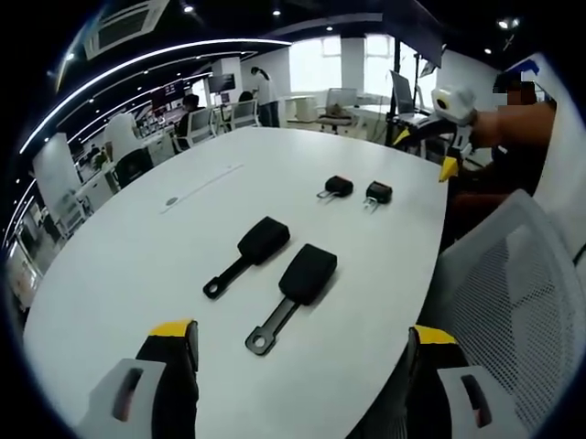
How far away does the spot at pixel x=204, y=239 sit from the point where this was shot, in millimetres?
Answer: The depth of the spot at pixel x=204, y=239 is 315mm.
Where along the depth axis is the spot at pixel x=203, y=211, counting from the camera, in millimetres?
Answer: The camera is separated from the spot at pixel x=203, y=211 by 378mm.
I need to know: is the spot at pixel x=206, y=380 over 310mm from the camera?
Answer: no
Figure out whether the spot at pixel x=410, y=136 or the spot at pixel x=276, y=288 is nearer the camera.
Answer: Looking at the spot at pixel x=276, y=288 and the spot at pixel x=410, y=136, what sits nearer the lens is the spot at pixel x=276, y=288.
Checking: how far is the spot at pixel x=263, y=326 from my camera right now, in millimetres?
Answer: The spot at pixel x=263, y=326 lies at roughly 201mm from the camera.
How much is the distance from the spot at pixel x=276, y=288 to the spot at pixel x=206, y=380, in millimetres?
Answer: The segment joining the spot at pixel x=276, y=288 and the spot at pixel x=206, y=380 has a length of 149mm.
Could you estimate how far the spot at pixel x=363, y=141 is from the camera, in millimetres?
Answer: The depth at the spot at pixel x=363, y=141 is 701mm.
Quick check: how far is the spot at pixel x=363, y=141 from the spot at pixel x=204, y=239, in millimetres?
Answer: The distance separating the spot at pixel x=363, y=141 and the spot at pixel x=204, y=239 is roughly 691mm.
